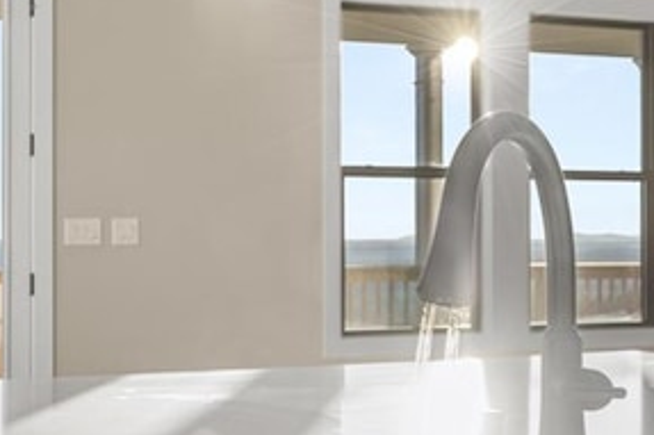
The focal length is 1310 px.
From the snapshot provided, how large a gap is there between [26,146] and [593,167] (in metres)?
2.88

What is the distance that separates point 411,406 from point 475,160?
653mm

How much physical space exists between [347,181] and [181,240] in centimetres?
89

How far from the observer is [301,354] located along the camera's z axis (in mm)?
6007

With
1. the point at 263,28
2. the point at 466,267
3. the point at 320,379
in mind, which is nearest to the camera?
the point at 466,267

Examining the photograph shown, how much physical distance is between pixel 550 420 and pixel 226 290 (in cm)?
465

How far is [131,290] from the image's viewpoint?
5721 millimetres

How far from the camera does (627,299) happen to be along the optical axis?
6789 millimetres

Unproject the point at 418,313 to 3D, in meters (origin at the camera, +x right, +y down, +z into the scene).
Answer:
(0.44, 0.46, 6.33)

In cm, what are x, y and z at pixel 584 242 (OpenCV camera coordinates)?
(134, 13, 679)

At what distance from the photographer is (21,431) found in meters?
1.60

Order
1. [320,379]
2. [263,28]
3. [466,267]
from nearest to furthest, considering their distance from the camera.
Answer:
1. [466,267]
2. [320,379]
3. [263,28]

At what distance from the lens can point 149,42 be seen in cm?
575

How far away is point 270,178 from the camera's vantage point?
5.95m

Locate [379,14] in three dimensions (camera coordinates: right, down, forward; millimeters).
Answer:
(252, -973, 6282)

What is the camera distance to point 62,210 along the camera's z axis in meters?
5.61

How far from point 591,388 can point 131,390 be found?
942 mm

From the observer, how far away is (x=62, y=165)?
5606mm

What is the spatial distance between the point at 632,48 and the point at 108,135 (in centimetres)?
282

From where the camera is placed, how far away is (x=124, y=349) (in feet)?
18.7

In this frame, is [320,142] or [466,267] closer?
[466,267]
